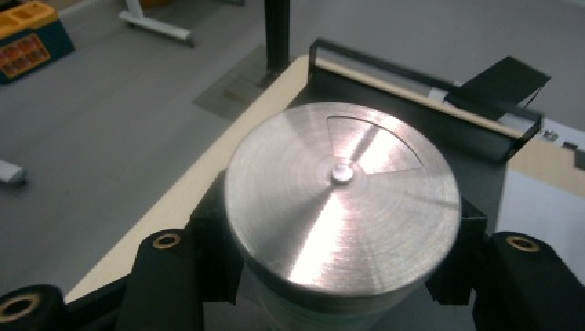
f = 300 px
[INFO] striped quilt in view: NO
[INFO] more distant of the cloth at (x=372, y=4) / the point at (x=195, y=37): Cloth not visible
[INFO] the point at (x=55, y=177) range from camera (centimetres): 126.4
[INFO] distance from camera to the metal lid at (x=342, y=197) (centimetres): 7.2
